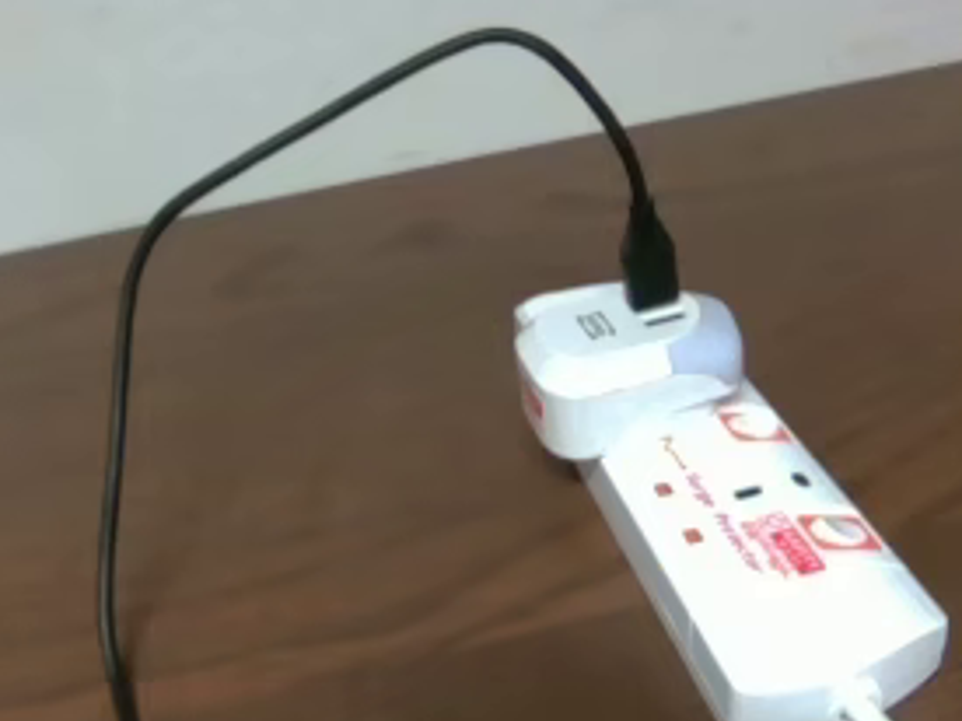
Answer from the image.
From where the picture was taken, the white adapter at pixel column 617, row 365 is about 34.6 centimetres away.
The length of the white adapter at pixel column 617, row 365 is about 6.9 centimetres.
